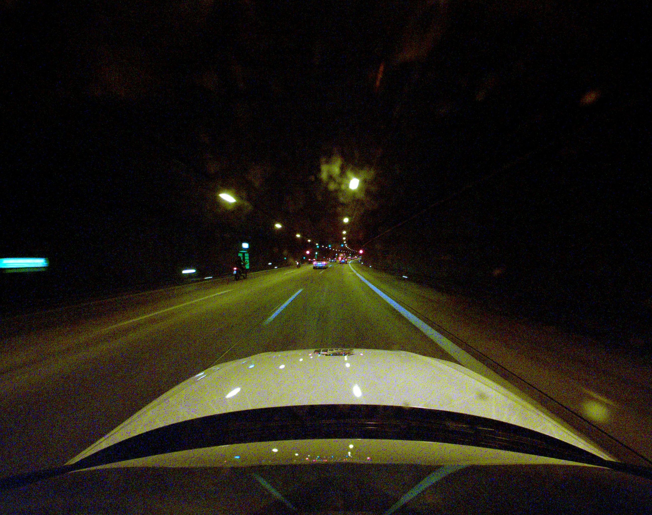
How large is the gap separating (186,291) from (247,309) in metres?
6.11

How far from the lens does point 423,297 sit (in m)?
9.16

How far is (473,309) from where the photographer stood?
6.96m

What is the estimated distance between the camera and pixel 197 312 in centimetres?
702

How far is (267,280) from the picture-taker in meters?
16.8

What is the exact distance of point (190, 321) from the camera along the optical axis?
6.12 m

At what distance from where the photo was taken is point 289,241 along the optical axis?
46.7m

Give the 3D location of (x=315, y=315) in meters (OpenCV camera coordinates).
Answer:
(-0.41, 1.58, 6.57)

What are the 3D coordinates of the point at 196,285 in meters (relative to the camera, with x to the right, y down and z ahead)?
(-7.93, 1.71, 14.41)

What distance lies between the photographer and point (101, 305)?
8.26 metres

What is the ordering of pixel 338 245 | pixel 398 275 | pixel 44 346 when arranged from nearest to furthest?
pixel 44 346
pixel 398 275
pixel 338 245

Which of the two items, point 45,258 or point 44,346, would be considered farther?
point 45,258

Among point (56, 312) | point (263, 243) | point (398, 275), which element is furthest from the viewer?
point (263, 243)

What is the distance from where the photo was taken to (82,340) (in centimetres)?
469

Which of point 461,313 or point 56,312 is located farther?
point 56,312

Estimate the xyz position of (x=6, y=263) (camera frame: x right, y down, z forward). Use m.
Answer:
(-10.30, 0.24, 7.76)

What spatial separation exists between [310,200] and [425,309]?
10357 mm

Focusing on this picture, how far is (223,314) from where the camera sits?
6.63 metres

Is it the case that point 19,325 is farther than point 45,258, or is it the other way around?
point 45,258

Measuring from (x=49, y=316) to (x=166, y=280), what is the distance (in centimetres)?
856

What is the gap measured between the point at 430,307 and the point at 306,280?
10.8m

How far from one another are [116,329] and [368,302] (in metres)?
6.69

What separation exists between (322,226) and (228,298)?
1886cm
